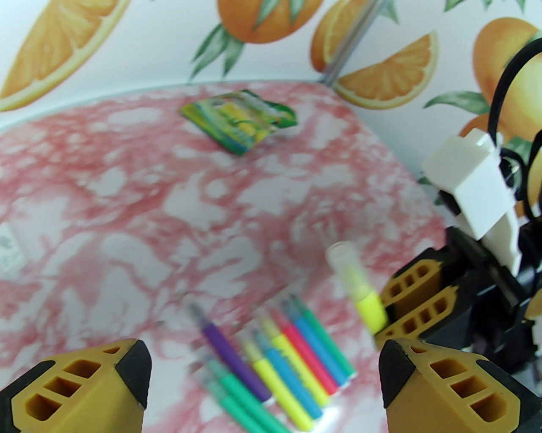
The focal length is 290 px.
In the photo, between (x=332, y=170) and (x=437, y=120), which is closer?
(x=332, y=170)

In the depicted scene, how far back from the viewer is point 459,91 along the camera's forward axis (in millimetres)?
496

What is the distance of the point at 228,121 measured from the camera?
40.7 centimetres

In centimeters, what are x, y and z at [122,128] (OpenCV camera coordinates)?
(-19.7, -12.6, 35.4)

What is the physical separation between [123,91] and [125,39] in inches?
4.04

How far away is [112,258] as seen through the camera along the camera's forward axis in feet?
0.84

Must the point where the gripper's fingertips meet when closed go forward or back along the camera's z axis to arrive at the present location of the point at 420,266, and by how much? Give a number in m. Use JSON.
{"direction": "forward", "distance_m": 0.085}

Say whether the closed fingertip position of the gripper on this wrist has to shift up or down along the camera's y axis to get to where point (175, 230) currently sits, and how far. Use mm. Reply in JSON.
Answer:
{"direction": "up", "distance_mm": 32}

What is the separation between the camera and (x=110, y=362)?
67 millimetres

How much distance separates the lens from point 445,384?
55 mm

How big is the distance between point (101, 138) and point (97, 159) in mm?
40

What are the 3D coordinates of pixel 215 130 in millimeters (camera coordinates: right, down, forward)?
(-69, -127, 403)

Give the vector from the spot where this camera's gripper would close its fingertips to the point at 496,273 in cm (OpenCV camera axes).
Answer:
(15.3, -1.0, 3.9)

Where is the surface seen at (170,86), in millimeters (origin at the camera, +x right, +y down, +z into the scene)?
(-167, -238, 461)

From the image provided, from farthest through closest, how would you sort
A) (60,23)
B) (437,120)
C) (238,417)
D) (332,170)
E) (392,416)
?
(437,120) → (332,170) → (60,23) → (238,417) → (392,416)

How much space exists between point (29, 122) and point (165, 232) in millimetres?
289

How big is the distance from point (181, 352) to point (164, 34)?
456mm

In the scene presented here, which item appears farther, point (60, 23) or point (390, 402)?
point (60, 23)

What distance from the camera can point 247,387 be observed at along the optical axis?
23.0 cm

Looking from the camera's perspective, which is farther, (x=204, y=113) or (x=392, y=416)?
(x=204, y=113)

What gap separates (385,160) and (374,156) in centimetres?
3.6

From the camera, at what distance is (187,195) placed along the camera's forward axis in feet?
1.11

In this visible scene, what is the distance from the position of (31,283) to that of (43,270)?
0.83 inches

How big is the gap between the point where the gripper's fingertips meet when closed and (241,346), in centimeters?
18.0

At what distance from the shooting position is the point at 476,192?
10.6cm

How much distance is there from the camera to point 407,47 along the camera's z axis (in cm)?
54.7

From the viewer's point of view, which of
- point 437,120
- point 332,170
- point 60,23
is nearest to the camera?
point 60,23
